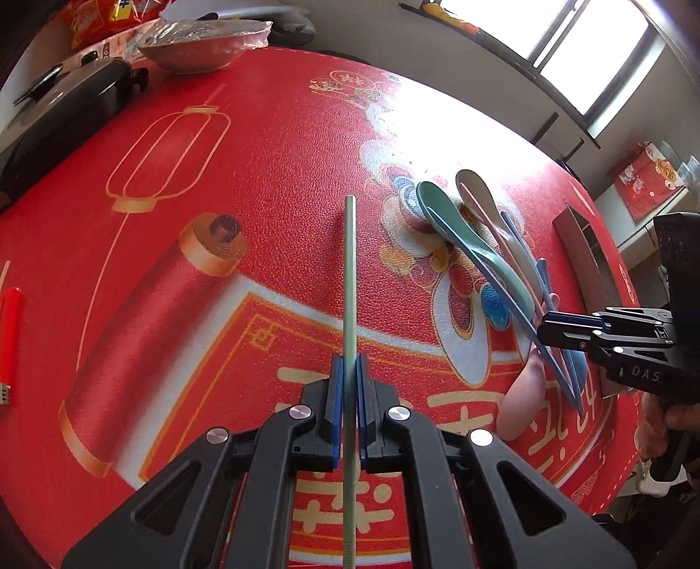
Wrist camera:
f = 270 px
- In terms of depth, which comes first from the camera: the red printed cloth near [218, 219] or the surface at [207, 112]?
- The red printed cloth near [218, 219]
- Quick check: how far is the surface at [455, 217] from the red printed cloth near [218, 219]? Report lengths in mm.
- Approximately 173 mm
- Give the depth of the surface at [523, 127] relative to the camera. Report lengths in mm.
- Approximately 1080 mm
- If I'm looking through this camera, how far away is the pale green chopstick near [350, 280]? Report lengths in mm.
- Approximately 139 mm
